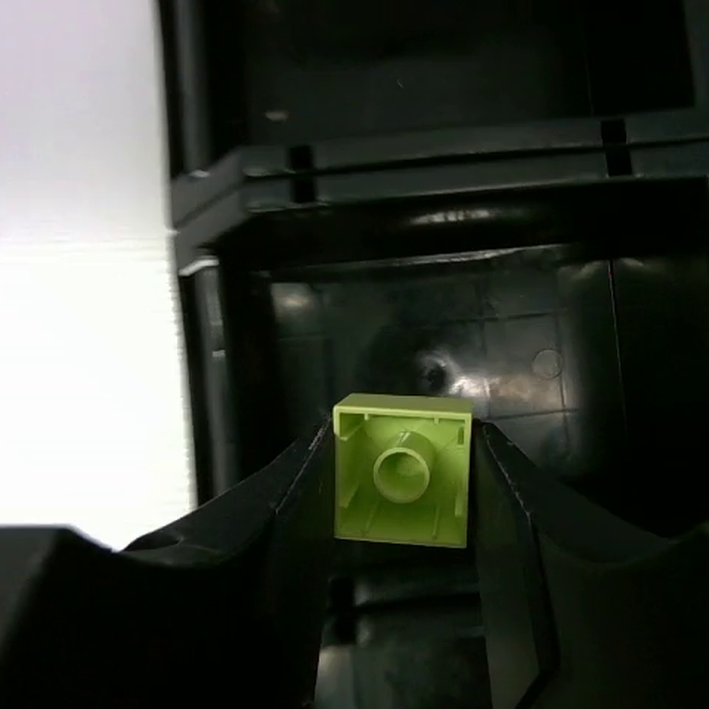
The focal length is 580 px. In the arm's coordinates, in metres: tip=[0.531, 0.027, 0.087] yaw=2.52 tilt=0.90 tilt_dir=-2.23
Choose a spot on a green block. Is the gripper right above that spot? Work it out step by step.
Green block: at (402, 446)
Going straight down, the gripper lands at: (402, 433)
Error right in the picture ≈ 0.000 m
Error up in the picture ≈ -0.001 m
Picture right, in the arm's axes = (cos(yaw), sin(yaw)) = (cos(2.52), sin(2.52)) = (-0.813, 0.582)
Picture up, in the arm's axes = (-sin(yaw), cos(yaw)) = (-0.582, -0.813)
Move = error right * picture right + error up * picture up = 0.000 * (-0.813, 0.582) + (-0.001) * (-0.582, -0.813) = (0.001, 0.001) m
Goal = tip + move = (0.531, 0.027) + (0.001, 0.001) = (0.532, 0.028) m
Distance to move = sqrt(0.001^2 + 0.001^2) = 0.001 m
Lined up (within 0.02 m)? 0.001 < 0.02, so yes
